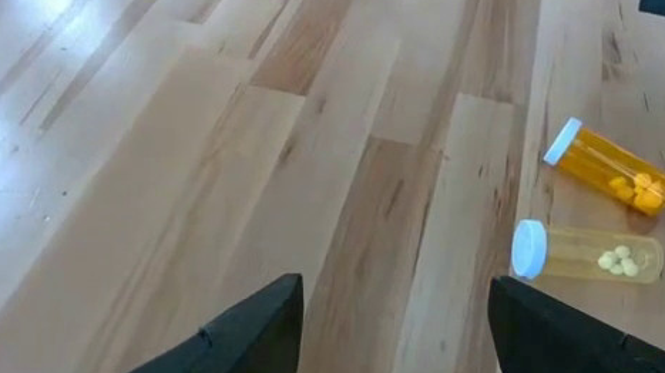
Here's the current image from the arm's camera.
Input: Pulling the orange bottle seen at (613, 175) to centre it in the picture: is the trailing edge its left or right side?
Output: Right
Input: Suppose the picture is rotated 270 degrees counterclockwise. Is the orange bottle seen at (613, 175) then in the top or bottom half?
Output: Bottom
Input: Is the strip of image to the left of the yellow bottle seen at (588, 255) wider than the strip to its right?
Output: Yes
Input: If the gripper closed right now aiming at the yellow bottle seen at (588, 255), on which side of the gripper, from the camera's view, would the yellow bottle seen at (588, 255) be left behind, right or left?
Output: Right
